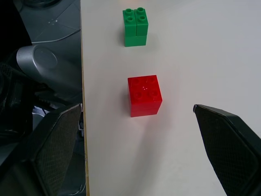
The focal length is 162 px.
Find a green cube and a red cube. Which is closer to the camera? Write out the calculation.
Green cube: pixel (135, 27), depth ~ 20.4 cm
Red cube: pixel (144, 95), depth ~ 15.7 cm
Compare the depths: 15.7 < 20.4
Answer: red cube
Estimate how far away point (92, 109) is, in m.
0.19
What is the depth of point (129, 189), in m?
0.15
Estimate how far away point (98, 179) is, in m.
0.16
